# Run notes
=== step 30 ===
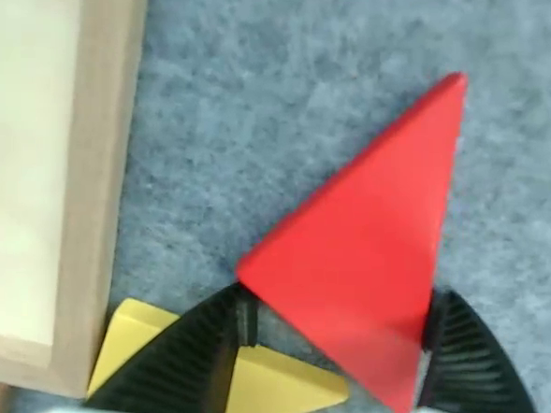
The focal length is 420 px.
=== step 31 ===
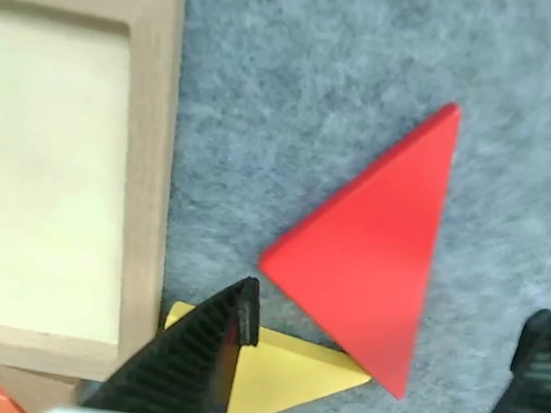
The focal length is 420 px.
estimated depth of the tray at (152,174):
112 millimetres
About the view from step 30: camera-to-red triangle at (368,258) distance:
100 millimetres
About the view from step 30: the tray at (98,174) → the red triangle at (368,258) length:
65 millimetres
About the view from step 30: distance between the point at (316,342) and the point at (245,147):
53 millimetres
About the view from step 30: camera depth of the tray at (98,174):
97 millimetres
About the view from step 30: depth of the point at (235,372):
117 millimetres
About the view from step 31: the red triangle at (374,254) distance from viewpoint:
118 millimetres
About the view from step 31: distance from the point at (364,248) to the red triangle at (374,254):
3 millimetres
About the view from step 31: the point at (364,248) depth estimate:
117 millimetres
